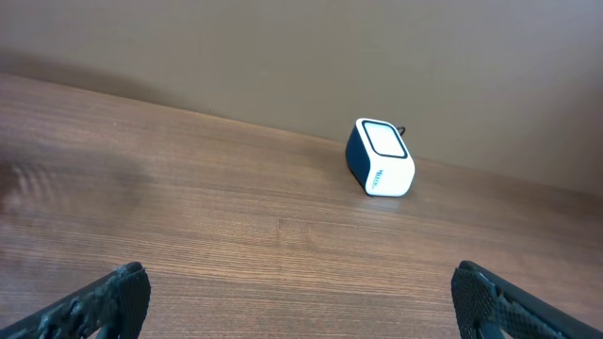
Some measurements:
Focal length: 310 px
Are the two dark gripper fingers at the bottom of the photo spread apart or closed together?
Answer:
The gripper fingers are spread apart.
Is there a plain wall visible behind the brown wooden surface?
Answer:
Yes, there is.
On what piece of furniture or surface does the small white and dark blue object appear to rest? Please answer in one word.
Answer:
Table
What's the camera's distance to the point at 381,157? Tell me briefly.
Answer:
Maybe 482 millimetres.
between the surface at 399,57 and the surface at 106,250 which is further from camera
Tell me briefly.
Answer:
Probably the surface at 399,57.
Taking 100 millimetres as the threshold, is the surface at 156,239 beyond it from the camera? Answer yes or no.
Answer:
yes
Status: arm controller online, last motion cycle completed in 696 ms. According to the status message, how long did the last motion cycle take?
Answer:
696 ms
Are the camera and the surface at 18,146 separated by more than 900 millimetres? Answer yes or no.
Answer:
no
